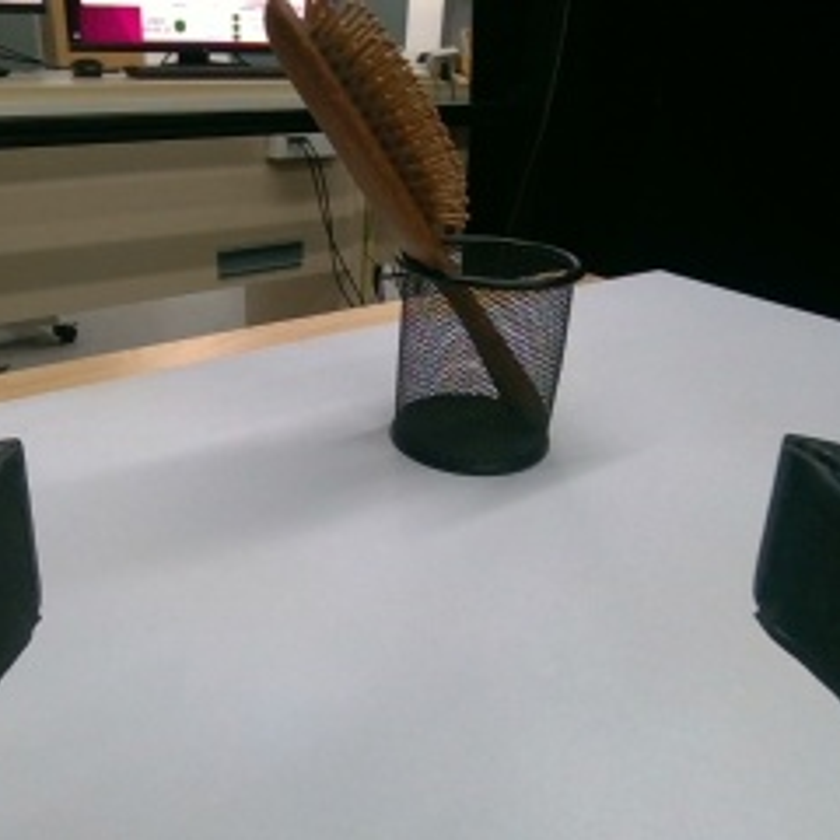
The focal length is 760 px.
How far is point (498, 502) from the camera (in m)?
0.351
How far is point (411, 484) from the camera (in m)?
0.363
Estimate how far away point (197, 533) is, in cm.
32.4
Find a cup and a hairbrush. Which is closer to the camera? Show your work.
Cup: pixel (484, 316), depth ≈ 33.7 cm
Hairbrush: pixel (351, 75), depth ≈ 29.9 cm
Depths: 29.9 < 33.7
Answer: hairbrush
